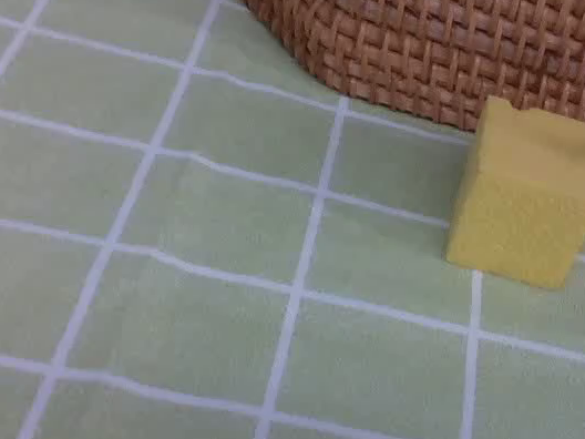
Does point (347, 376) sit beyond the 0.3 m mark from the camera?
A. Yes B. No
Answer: B
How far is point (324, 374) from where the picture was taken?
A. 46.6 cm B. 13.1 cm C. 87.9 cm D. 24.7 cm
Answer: D
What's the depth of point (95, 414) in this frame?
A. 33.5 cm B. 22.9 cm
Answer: B
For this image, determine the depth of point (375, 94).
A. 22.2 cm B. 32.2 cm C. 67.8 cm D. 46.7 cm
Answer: B
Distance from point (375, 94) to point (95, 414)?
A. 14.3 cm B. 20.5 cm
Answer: A
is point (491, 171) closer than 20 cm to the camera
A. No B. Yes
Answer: A
